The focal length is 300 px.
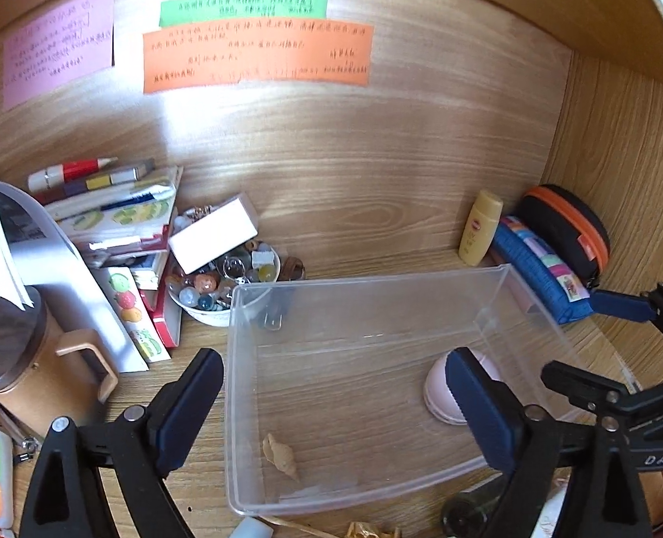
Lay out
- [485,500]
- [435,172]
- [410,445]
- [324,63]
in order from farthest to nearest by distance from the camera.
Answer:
[435,172] → [324,63] → [410,445] → [485,500]

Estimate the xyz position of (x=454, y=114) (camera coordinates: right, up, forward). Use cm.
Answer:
(14.0, 17.7, 28.7)

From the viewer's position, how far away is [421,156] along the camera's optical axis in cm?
31.4

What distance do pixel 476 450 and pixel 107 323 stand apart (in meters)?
0.312

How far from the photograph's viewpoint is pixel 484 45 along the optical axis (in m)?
0.233

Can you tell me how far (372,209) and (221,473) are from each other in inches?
12.04

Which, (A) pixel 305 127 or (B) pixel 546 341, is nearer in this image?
(B) pixel 546 341

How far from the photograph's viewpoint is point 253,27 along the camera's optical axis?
0.184m

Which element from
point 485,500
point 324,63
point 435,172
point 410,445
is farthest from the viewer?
point 435,172

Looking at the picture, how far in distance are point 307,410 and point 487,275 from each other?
204 millimetres

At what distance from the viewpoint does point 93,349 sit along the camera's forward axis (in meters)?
0.147

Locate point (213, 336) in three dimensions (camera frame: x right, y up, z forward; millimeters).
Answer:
(-115, -65, 268)

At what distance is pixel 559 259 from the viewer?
0.299 meters

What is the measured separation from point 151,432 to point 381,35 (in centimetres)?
32.2

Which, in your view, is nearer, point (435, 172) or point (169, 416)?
point (169, 416)

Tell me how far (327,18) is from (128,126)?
204 millimetres

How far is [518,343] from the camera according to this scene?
0.803 ft

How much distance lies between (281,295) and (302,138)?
152 millimetres

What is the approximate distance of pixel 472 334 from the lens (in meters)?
0.287

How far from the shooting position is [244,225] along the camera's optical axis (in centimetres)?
22.7

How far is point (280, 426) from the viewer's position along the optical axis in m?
0.206

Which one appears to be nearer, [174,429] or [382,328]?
[174,429]

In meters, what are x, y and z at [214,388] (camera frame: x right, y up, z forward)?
(-0.045, -0.045, 0.101)
